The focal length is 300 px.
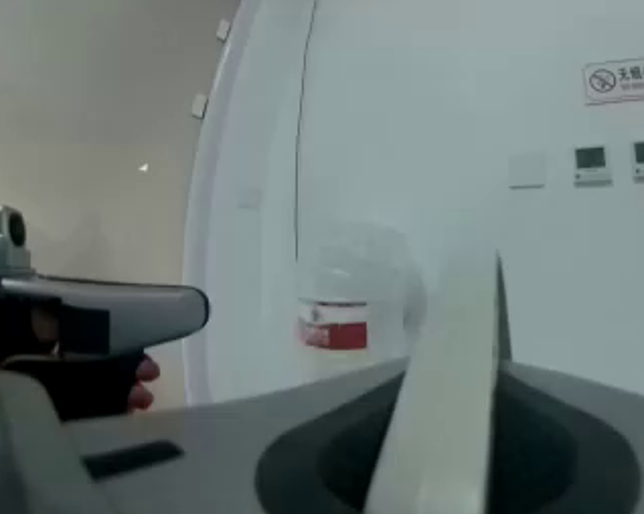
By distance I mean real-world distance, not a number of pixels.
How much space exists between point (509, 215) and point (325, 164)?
66.6 centimetres

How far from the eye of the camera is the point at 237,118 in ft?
4.02

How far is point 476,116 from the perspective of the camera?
26.47 inches

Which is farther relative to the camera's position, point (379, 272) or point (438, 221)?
point (438, 221)

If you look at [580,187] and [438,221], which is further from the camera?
[438,221]

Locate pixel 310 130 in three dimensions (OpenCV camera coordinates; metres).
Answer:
(-0.062, -0.474, 1.145)

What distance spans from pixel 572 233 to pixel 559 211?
0.194 ft

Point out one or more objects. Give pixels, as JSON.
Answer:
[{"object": "pale strap", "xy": [448, 357]}]

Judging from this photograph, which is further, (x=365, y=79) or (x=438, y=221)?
(x=365, y=79)

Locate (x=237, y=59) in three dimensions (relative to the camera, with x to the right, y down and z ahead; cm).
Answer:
(-40.8, -79.6, 119.9)

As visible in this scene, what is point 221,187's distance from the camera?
1216 mm

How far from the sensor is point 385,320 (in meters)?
0.68

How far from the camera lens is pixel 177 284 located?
1165 millimetres

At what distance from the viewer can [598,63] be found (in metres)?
0.43

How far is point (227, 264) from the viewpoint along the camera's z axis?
1.24 meters

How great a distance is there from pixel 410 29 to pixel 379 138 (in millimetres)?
418

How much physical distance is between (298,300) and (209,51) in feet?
3.61

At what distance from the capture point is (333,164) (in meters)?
1.04
